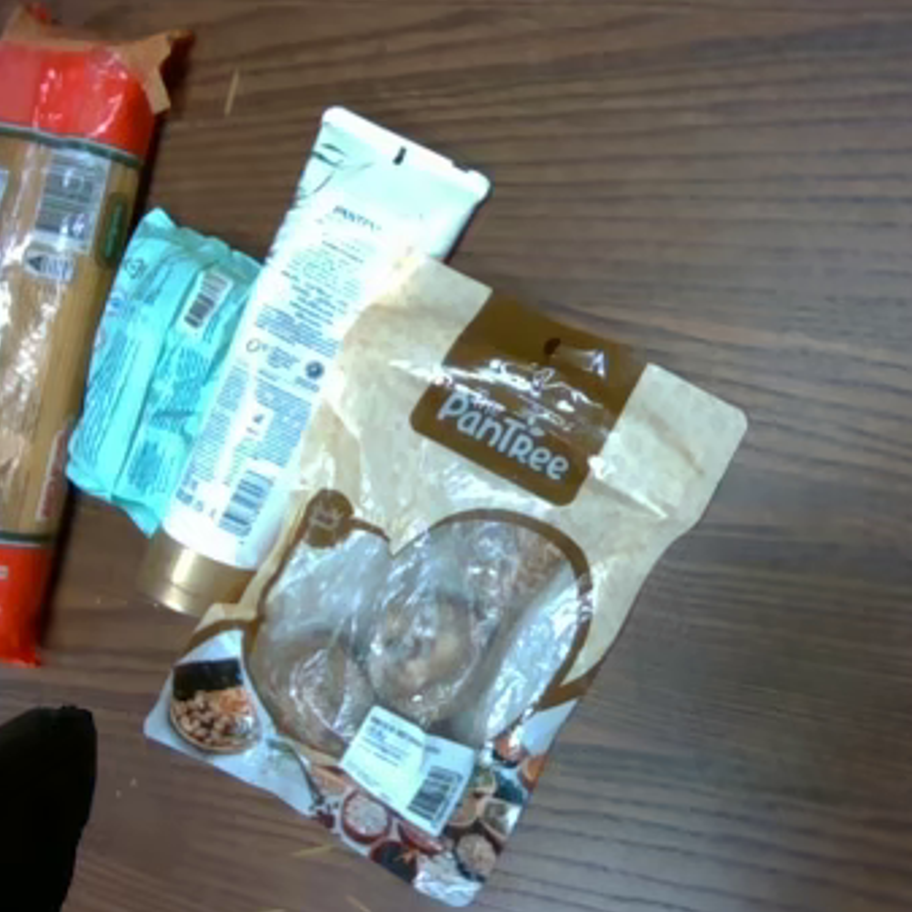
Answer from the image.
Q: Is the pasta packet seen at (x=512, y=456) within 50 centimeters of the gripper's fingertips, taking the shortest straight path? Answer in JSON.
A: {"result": true}
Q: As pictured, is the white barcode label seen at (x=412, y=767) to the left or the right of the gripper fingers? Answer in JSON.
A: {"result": "left"}
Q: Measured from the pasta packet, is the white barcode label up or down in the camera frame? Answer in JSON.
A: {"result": "down"}
